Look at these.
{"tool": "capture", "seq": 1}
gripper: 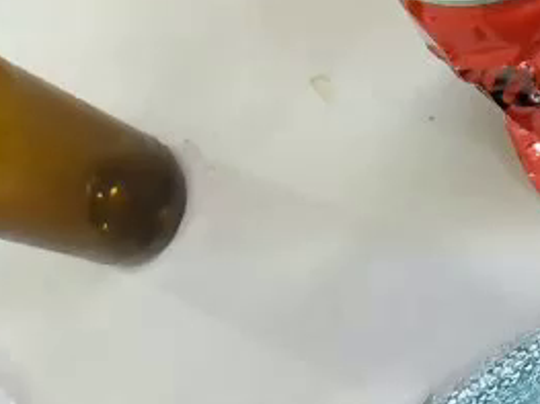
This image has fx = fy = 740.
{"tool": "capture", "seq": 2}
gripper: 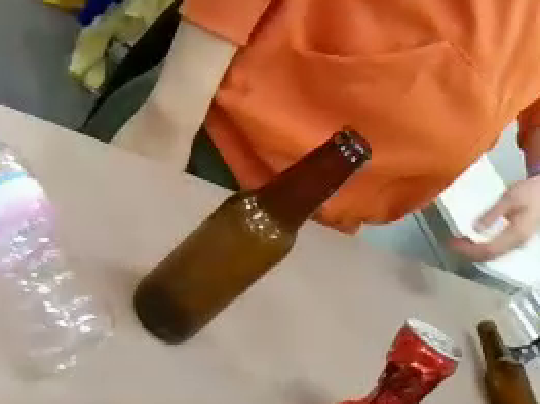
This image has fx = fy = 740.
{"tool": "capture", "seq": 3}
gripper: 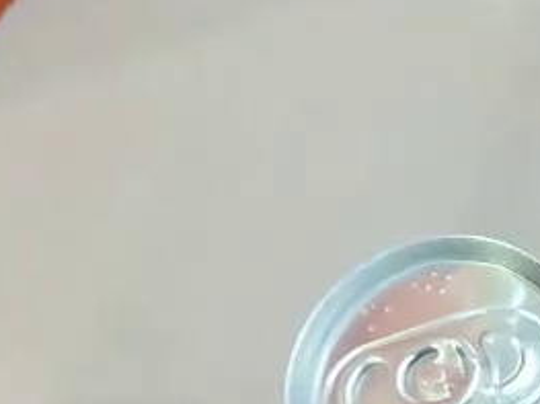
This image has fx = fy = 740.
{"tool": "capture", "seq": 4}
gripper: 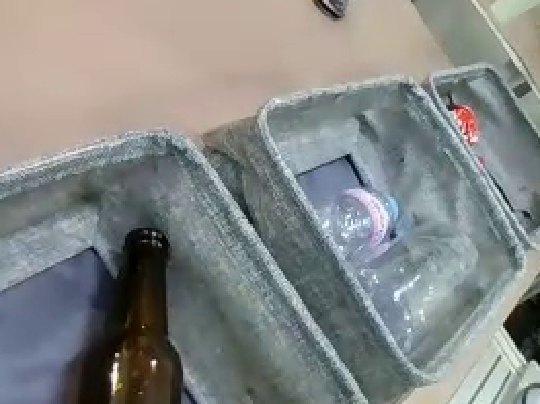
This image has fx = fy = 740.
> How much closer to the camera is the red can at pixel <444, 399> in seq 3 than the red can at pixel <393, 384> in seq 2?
41.7 cm
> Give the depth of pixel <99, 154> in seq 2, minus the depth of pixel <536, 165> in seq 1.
39.0 cm
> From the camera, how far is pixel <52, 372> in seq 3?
25.2 cm
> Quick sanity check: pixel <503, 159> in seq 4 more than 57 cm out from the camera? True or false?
true
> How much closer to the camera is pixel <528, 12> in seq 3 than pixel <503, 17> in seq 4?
160.2 cm
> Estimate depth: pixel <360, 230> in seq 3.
26.6 cm
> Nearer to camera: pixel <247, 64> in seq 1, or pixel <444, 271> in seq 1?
pixel <444, 271> in seq 1
